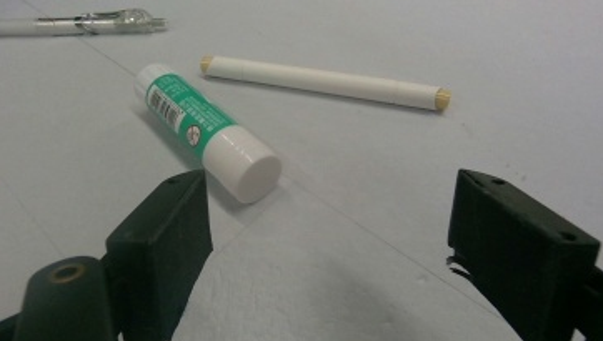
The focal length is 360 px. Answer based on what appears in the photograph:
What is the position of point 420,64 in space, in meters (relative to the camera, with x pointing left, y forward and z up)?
(-0.076, 0.231, 0.068)

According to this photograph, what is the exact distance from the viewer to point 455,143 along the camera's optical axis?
186 millimetres

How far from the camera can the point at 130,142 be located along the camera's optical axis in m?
0.19

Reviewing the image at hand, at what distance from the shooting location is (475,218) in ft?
0.28

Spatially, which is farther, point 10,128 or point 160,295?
point 10,128

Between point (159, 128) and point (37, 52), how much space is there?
13.5 cm

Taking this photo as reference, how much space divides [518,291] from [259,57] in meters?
0.21

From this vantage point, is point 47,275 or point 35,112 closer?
point 47,275

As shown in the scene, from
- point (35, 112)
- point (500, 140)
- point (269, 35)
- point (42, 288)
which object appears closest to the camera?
point (42, 288)

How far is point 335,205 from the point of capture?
0.535 ft

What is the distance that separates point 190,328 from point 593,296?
118mm

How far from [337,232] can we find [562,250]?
9.6 centimetres

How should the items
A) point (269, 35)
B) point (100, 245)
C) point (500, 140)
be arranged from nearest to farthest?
point (100, 245), point (500, 140), point (269, 35)

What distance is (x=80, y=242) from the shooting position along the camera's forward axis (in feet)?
0.51

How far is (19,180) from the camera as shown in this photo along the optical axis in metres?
0.18

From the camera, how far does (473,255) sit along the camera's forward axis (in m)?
0.09

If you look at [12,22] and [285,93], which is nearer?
[285,93]

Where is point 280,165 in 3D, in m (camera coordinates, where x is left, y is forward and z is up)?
(0.009, 0.160, 0.002)

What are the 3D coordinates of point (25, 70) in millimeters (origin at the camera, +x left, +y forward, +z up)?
(184, 238, 67)

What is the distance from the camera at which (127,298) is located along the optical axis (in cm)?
6.6

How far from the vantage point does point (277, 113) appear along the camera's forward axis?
203mm

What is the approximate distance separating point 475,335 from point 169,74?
180 millimetres

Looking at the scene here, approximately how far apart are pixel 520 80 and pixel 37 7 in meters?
0.37
